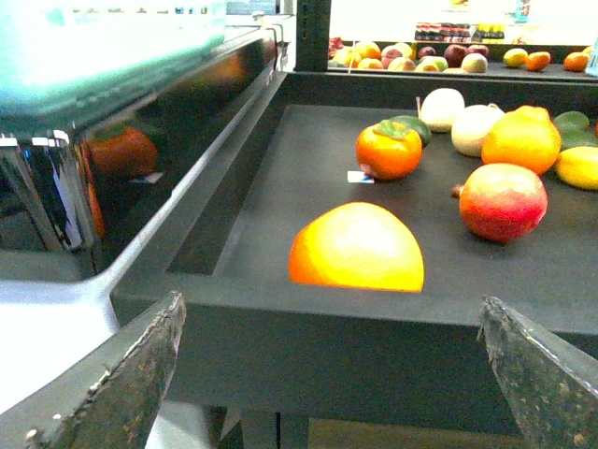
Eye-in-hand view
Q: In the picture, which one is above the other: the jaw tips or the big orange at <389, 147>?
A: the big orange at <389, 147>
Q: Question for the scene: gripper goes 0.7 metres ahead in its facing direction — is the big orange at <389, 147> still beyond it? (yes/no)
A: no
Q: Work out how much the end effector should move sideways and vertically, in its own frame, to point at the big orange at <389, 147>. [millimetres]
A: right by 105 millimetres, then down by 78 millimetres
